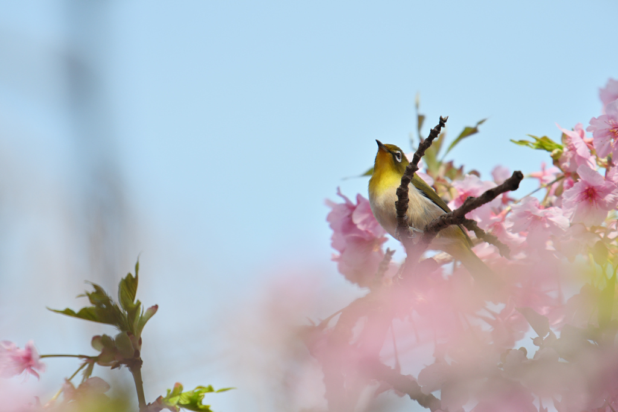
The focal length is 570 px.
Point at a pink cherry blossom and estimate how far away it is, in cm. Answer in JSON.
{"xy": [356, 239], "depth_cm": 30.8}
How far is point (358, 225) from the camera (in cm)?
30.9
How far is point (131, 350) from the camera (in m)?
0.217
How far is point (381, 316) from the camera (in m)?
0.254
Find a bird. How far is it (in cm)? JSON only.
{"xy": [418, 209], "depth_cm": 33.6}
